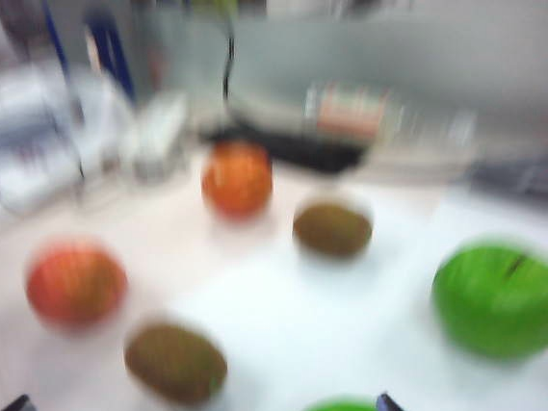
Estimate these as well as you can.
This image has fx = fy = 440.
> If a scanner read the photo column by column starting from the left, which would it reach first: the apple near (491, 288) or the kiwi near (176, 361)?
the kiwi
> From the camera's view, the space between the kiwi near (176, 361) and the apple near (491, 288) lies on which side of the apple near (491, 288), right or left?
left
